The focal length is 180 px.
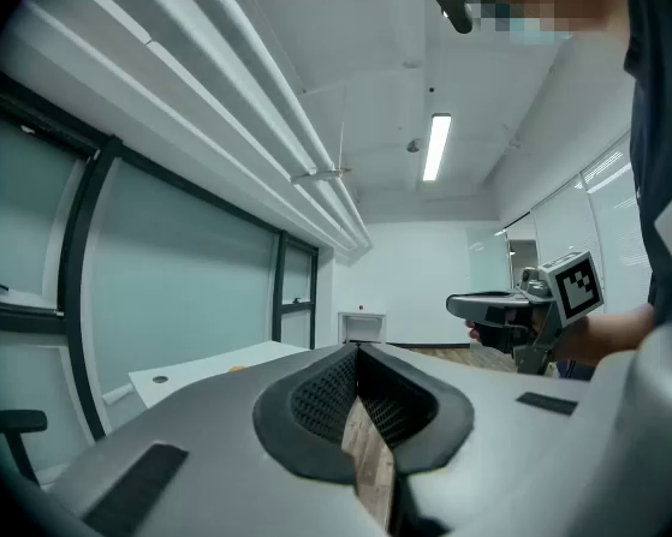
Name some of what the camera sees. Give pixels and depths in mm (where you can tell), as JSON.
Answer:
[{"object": "long bright light", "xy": [436, 147], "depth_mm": 1723}, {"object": "white ceiling", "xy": [367, 45]}]

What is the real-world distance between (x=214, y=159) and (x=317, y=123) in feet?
5.630

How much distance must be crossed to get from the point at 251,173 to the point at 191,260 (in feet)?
2.547

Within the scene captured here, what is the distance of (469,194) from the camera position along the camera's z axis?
3.114 m

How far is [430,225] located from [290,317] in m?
3.117

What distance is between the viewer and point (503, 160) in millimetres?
2322

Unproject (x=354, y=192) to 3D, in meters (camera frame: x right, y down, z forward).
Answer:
(0.354, -1.565, 3.524)

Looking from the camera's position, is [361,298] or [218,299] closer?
[218,299]

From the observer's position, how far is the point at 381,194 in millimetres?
3730

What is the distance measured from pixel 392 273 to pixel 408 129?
2533 mm

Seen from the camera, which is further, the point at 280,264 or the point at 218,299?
the point at 280,264

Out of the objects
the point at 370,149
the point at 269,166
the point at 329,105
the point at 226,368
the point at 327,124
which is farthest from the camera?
the point at 370,149

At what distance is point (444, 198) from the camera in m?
3.286

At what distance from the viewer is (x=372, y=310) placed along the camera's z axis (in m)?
3.488

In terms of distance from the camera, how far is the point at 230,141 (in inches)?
36.61

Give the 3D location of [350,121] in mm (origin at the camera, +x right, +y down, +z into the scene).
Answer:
(155, -2015, 2040)

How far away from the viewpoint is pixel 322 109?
1.852 meters

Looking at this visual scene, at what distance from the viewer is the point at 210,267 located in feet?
4.315
